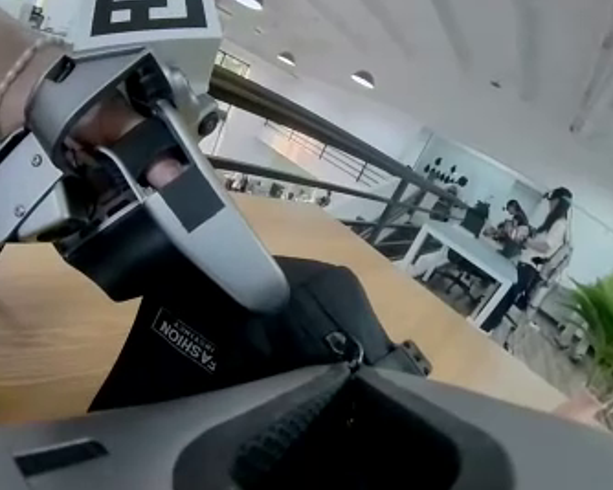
Is the bag at x=175, y=355 nearer than 0.05 metres to the camera or not? Reply YES or NO. NO
Need depth of the spot at x=355, y=11 from the camera. Tell me briefly. The distance from the camera to the spot at x=355, y=11 is 4.39 metres.
